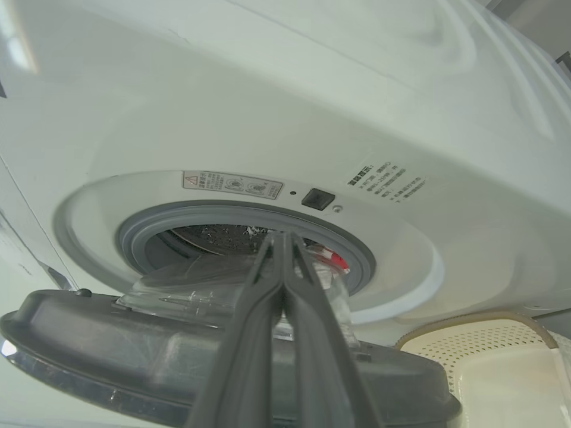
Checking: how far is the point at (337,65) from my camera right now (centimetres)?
about 13.3 centimetres
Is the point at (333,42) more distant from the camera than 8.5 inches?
nope
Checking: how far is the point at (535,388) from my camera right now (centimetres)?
about 37.1 centimetres
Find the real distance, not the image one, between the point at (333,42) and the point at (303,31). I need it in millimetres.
about 16 millimetres
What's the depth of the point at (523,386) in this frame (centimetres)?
about 38.3 centimetres
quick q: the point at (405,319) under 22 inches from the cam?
yep
